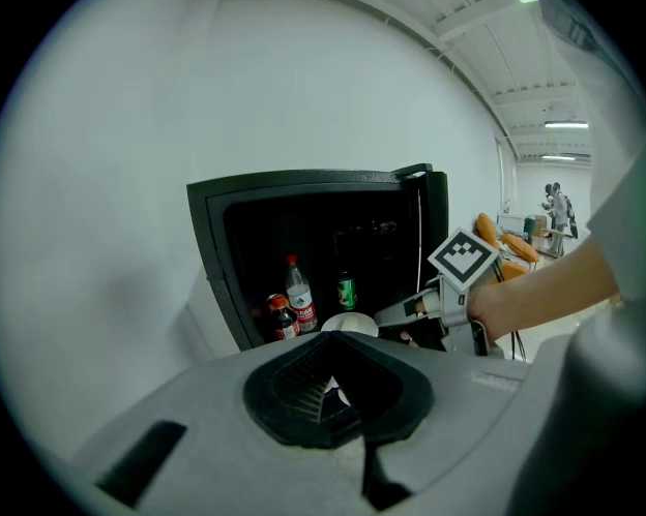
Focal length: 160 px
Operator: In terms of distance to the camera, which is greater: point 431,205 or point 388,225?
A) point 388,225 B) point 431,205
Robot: A
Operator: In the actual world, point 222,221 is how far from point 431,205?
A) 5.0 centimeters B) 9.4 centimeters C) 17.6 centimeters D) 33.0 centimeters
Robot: D
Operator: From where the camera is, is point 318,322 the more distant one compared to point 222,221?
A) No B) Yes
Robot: B
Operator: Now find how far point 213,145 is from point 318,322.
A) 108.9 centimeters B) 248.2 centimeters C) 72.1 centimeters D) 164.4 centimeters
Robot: C
